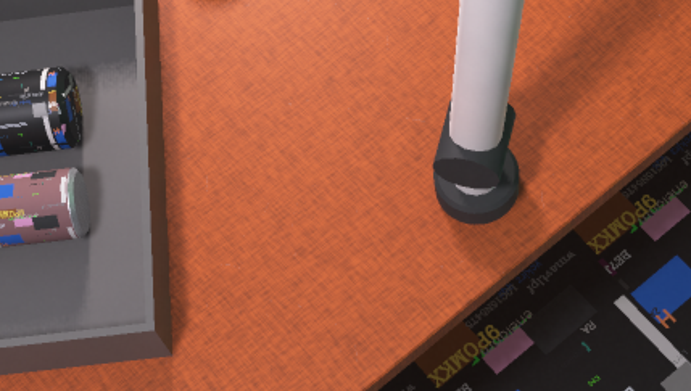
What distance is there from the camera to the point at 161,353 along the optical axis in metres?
1.36

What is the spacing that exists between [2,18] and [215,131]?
0.838ft

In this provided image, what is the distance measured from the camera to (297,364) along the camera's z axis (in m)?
1.36

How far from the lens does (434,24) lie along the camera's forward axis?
58.32 inches

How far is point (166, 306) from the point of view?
4.504 ft

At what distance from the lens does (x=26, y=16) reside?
152.6 cm

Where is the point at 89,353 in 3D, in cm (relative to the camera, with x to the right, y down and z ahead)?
(-22.9, 14.1, 134.6)

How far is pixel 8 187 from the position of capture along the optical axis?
4.535 feet

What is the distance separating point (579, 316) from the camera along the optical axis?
2.00 metres

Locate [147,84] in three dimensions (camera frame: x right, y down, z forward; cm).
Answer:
(-18.5, -10.3, 141.1)

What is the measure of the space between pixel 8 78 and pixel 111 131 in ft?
0.36

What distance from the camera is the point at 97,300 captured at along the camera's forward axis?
1.40 m

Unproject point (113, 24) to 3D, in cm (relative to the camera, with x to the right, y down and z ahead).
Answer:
(-23.2, -17.0, 151.6)

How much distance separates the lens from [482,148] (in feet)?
4.19
